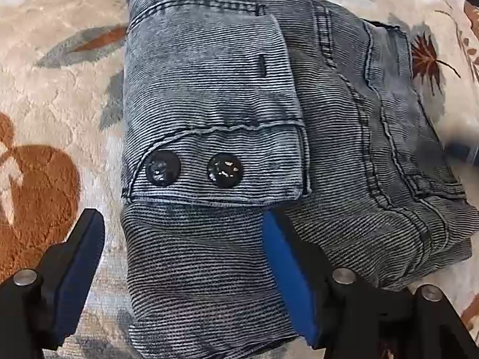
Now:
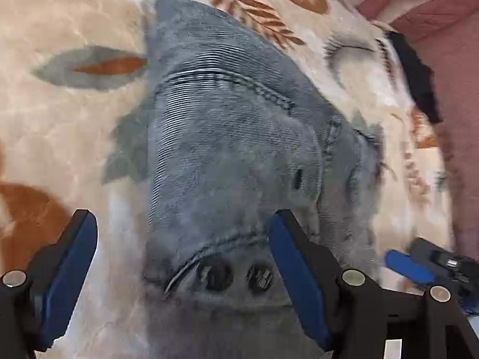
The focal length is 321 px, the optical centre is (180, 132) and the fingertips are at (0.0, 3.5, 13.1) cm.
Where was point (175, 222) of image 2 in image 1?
[130, 132]
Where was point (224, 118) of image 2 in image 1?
[171, 34]
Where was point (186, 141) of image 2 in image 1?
[138, 63]
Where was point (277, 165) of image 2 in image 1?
[232, 57]
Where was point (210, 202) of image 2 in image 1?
[154, 104]
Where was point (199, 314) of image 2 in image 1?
[153, 213]
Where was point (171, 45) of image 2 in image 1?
[134, 1]
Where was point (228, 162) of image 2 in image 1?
[173, 67]
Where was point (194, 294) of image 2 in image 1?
[146, 192]
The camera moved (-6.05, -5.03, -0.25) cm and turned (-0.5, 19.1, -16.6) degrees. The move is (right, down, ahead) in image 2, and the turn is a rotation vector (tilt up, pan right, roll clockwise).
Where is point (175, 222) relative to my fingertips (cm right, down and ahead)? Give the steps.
In image 1: (130, 132)
Lens distortion: small
Corrected for the turn = (130, 132) rotated by (0.5, -19.1, 16.6) degrees = (14, 96)
Shift in x = 14 - 175 = -161 px
Pixels from centre = 14 - 180 = -166 px
Depth = (focal length · move right - pixels from centre · move ahead) / shift = (321 · (-6.05) - (-166) · (-0.25)) / (-161) = (-1942.05 - 41.5) / (-161) = -1983.55 / (-161) = 12.3 cm
Right of the camera ≈ -0.2 cm
Down from the camera ≈ 3.6 cm
Offset = (right, down, depth) - fingertips = (-0.2, 3.6, 12.3) - (0.0, 3.5, 13.1) = (-0.2, 0.1, -0.8) cm
Would closing now pinch that exact spot? yes
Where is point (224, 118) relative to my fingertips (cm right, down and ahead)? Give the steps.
In image 1: (171, 34)
Lens distortion: small
Corrected for the turn = (171, 34) rotated by (0.5, -19.1, 16.6) degrees = (92, 11)
Shift in x = 92 - 224 = -132 px
Pixels from centre = 92 - 180 = -88 px
Depth = (focal length · move right - pixels from centre · move ahead) / shift = (321 · (-6.05) - (-88) · (-0.25)) / (-132) = (-1942.05 - 22) / (-132) = -1964.05 / (-132) = 14.9 cm
Right of the camera = (x - centre x) · depth / focal length = (224 - 180) · 14.9 / 321 = 2.0 cm
Down from the camera = (y - centre y) · depth / focal length = (118 - 132) · 14.9 / 321 = -0.6 cm
Offset = (right, down, depth) - fingertips = (2.0, -0.6, 14.9) - (0.0, 3.5, 13.1) = (2.0, -4.1, 1.8) cm
Would closing now pinch that exact spot? no
